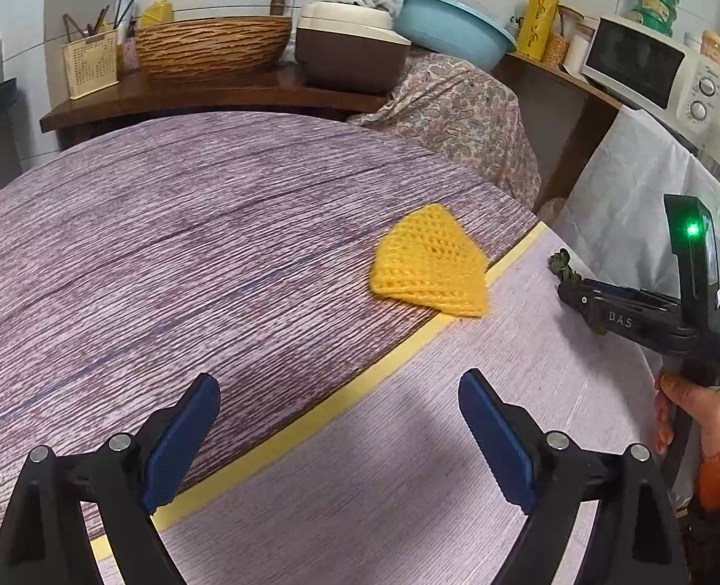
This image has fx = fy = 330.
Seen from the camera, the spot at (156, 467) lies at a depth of 6 centimetres.
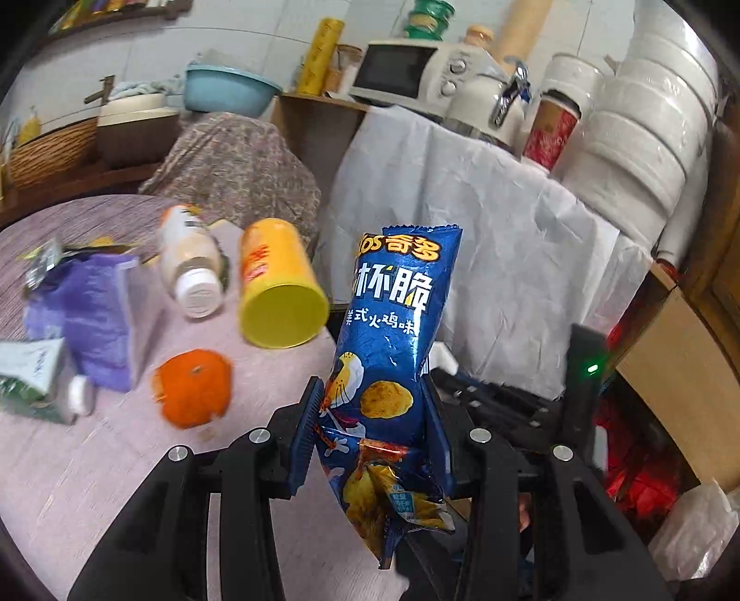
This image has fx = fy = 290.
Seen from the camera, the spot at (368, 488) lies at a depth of 9 centimetres.
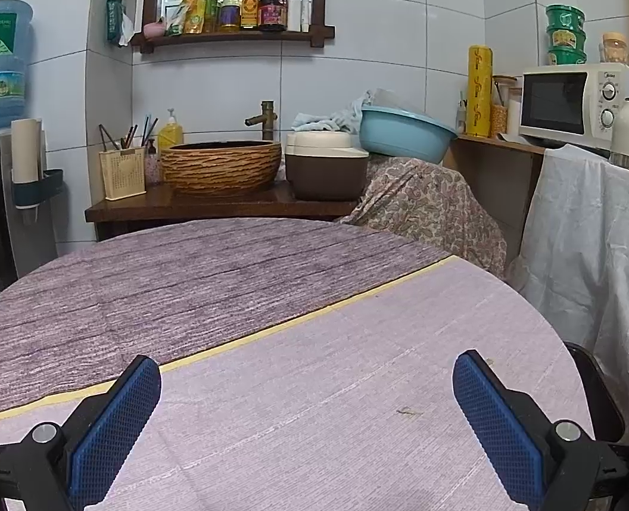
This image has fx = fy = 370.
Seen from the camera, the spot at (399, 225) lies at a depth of 102 centimetres.
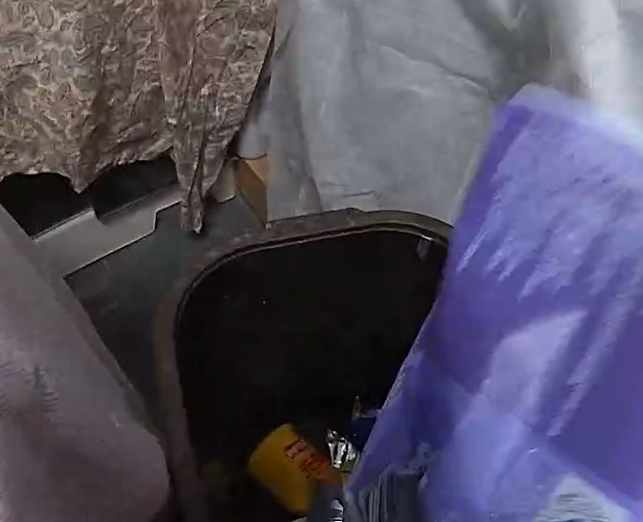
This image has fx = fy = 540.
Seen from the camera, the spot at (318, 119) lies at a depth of 52 centimetres.
